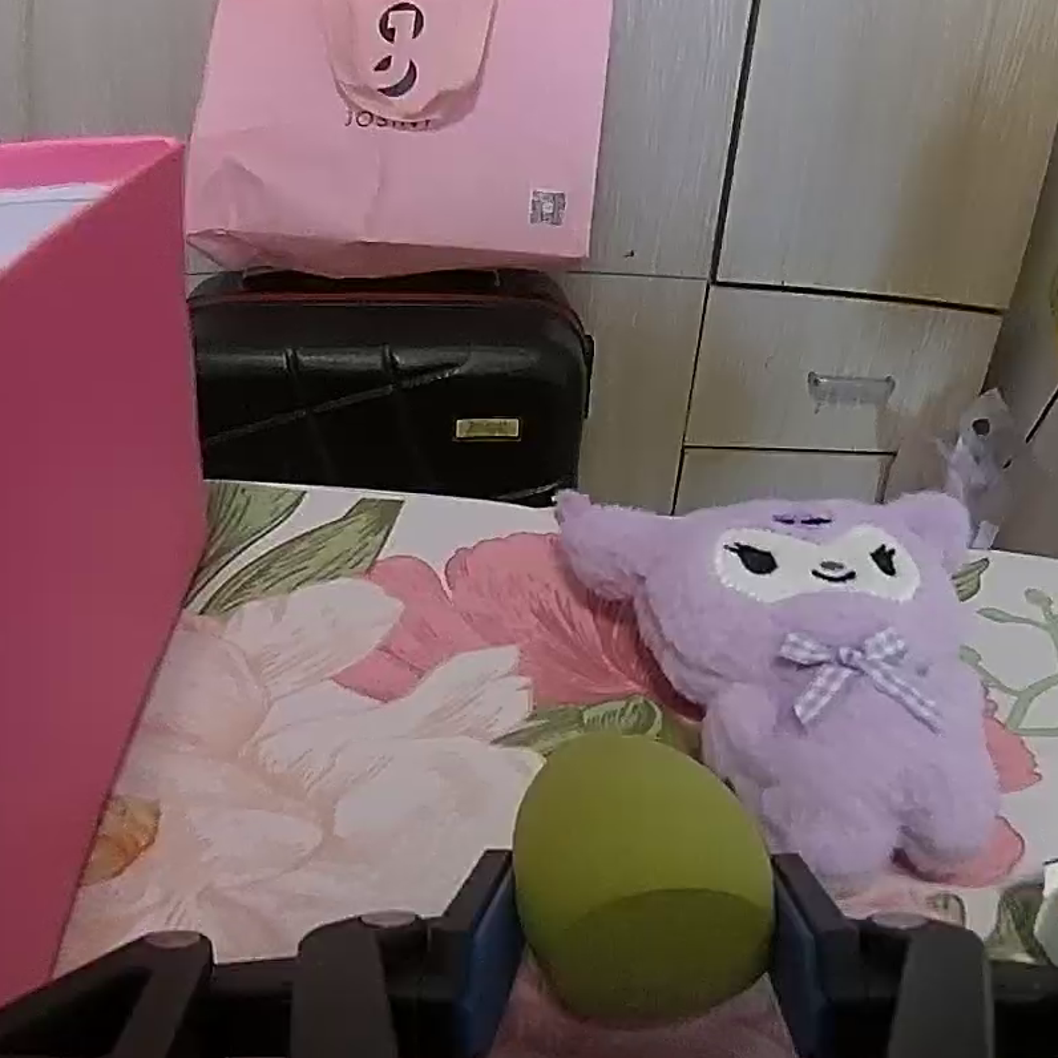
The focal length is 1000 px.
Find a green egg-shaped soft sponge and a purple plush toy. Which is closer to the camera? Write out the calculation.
Green egg-shaped soft sponge: at (637, 883), depth ~ 12.7 cm
Purple plush toy: at (819, 674), depth ~ 19.6 cm
Compare the depths: 12.7 < 19.6
Closer to the camera: green egg-shaped soft sponge
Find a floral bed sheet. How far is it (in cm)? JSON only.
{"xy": [356, 731], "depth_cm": 20.9}
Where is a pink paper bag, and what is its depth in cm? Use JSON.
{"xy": [398, 132], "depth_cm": 65.8}
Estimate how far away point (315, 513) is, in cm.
26.9
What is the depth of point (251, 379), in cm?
66.8
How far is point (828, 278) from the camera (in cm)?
94.5
